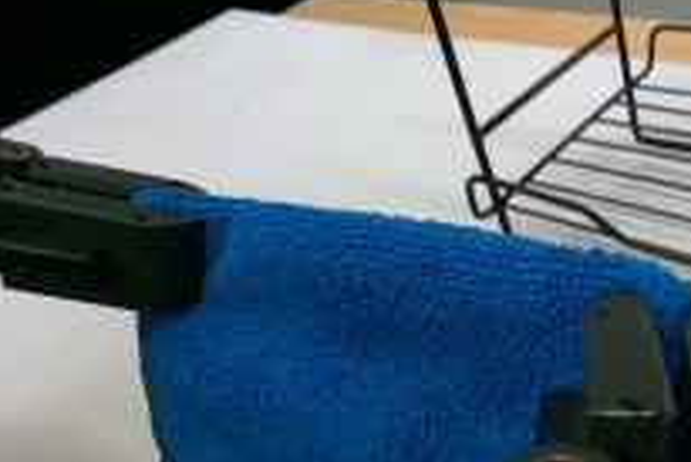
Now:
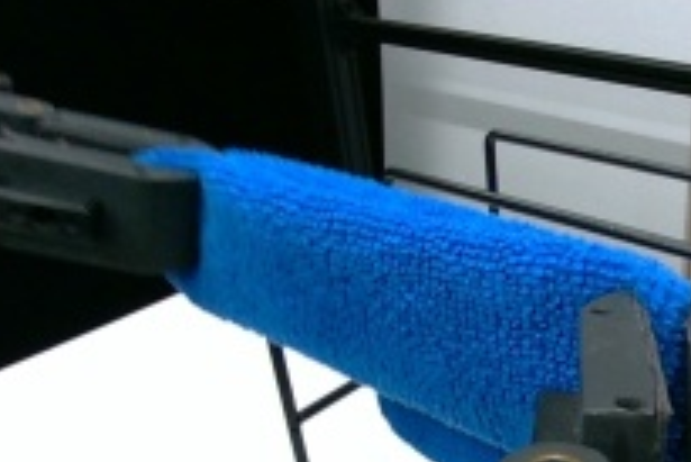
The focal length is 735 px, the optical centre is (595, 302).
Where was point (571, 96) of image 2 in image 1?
out of view
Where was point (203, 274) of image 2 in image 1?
moved
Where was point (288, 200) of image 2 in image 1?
moved
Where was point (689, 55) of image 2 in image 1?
out of view
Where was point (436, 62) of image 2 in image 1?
out of view
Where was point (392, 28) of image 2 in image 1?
out of view
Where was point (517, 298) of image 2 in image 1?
moved
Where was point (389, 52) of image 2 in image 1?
out of view
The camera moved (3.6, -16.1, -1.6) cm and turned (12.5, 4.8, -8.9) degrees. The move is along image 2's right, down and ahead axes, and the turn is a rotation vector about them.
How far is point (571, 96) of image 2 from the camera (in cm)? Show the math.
In image 1: out of view, so can't triangulate
Depth by eye ≈ 161.1 cm
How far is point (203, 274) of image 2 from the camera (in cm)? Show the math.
In image 1: it moved, so can't triangulate
Depth by eye ≈ 16.5 cm
